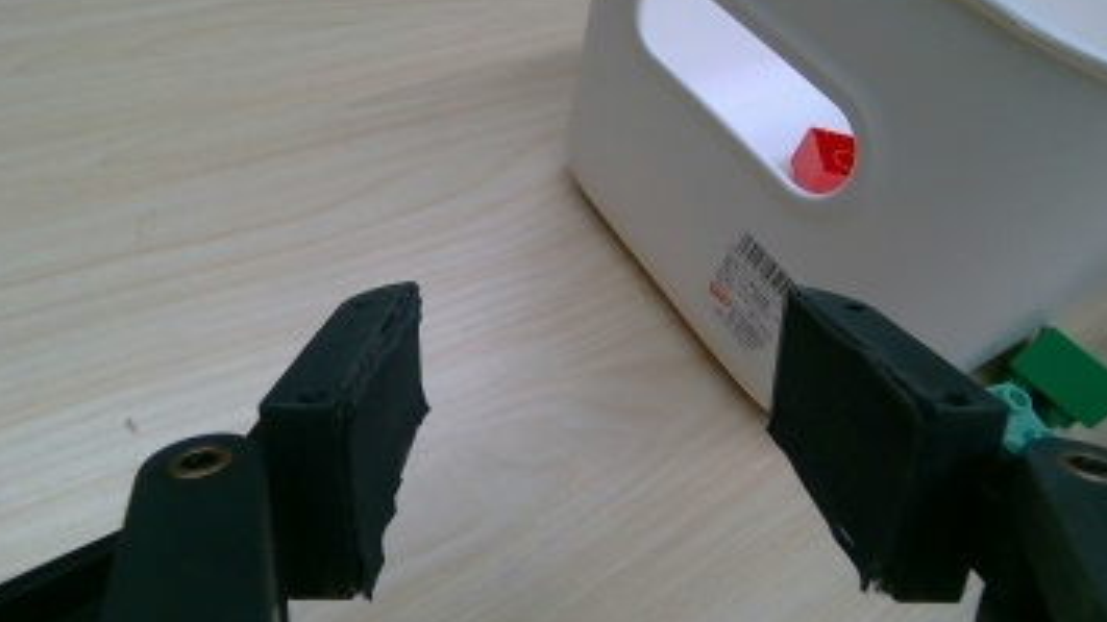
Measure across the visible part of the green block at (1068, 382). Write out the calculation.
True span ≈ 2.0 cm
Opposite edges: (1055, 401), (1091, 354)
Apparent span = √((1091 − 1055)² + (401 − 354)²) = 59 px
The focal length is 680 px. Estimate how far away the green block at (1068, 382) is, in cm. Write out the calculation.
Depth = focal length × true span / apparent span = 680 × 2.0 / 59 = 23.1 cm
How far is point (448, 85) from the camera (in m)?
0.319
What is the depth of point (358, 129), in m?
0.292
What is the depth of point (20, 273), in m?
0.225
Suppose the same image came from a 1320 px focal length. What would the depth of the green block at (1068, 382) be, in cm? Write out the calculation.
Depth = focal length × true span / apparent span = 1320 × 2.0 / 59 = 44.7 cm
